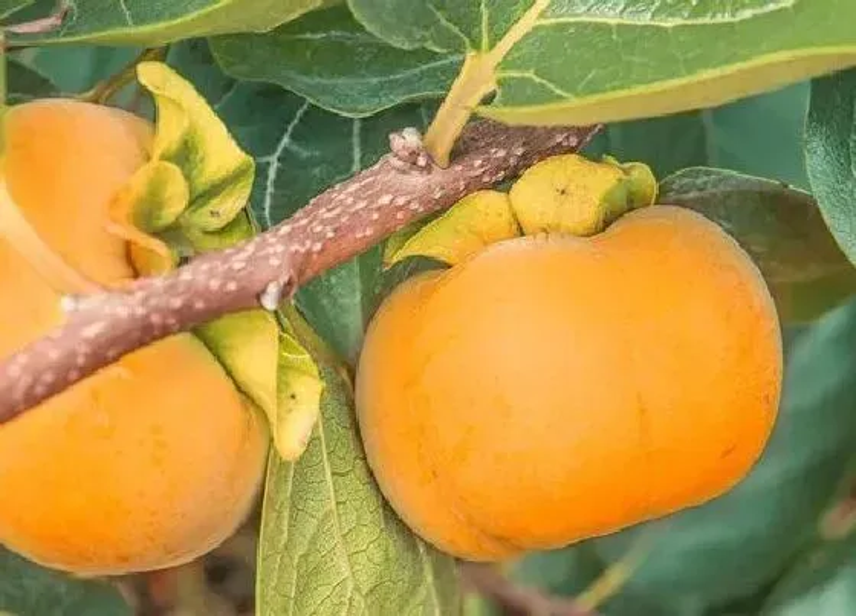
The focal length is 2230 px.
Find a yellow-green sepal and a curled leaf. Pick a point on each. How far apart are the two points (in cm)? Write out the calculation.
Yellow-green sepal: at (214, 222), depth ≈ 38.4 cm
Curled leaf: at (197, 149), depth ≈ 37.8 cm
Difference across the image ≈ 1.2 cm
Depth difference = 38.4 - 37.8 = 0.6 cm
Distance = sqrt(difference across the image^2 + depth difference^2) = sqrt(1.2^2 + 0.6^2) = 1.3 cm
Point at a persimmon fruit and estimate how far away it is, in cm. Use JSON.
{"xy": [570, 382], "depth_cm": 37.0}
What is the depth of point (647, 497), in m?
0.38
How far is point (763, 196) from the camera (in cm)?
43.9
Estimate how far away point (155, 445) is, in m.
0.36
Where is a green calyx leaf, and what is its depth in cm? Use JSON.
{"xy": [531, 210], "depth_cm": 39.7}
